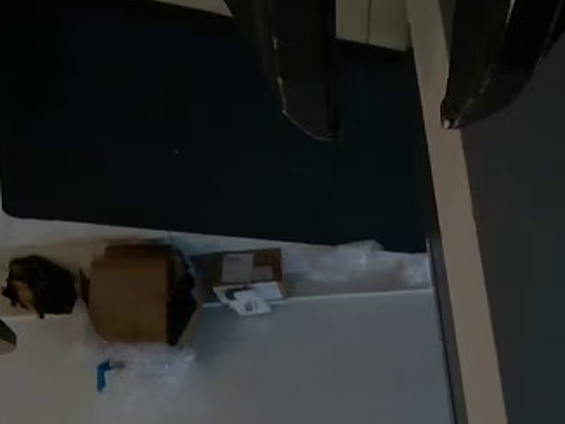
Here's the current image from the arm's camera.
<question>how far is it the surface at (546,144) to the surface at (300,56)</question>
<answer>16.5 inches</answer>
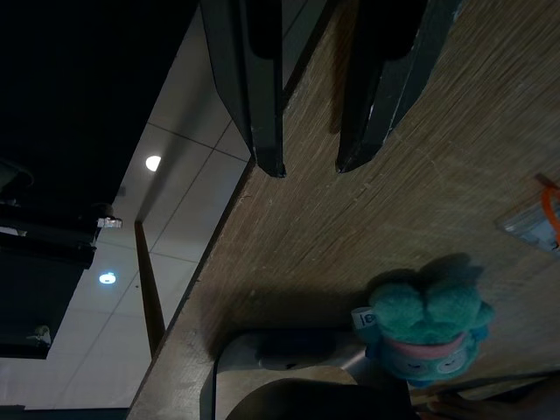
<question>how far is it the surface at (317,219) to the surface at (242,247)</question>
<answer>1.6 inches</answer>
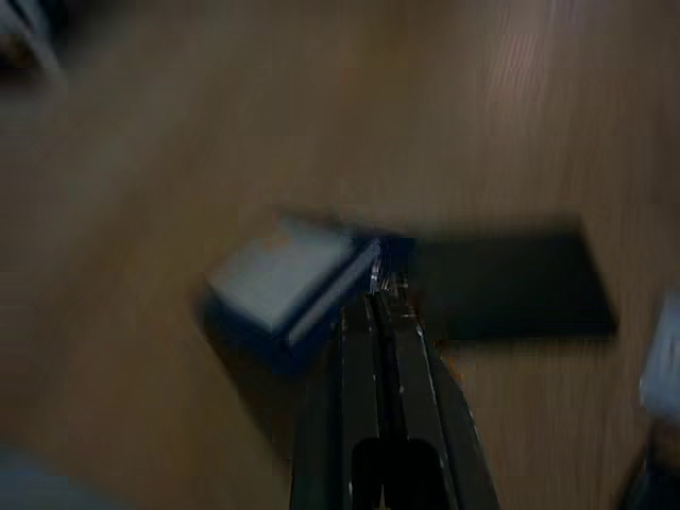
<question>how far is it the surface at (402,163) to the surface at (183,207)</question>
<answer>5.6 inches</answer>
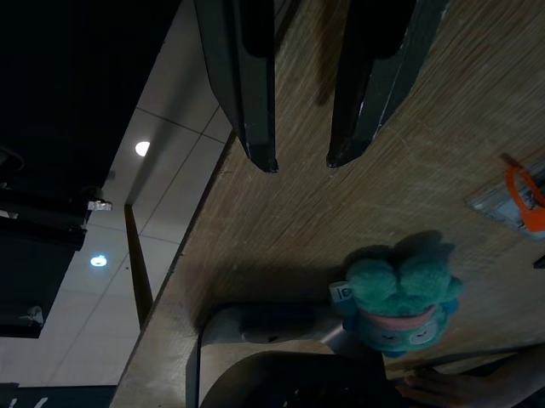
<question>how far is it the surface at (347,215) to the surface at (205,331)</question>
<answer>5.9 inches</answer>
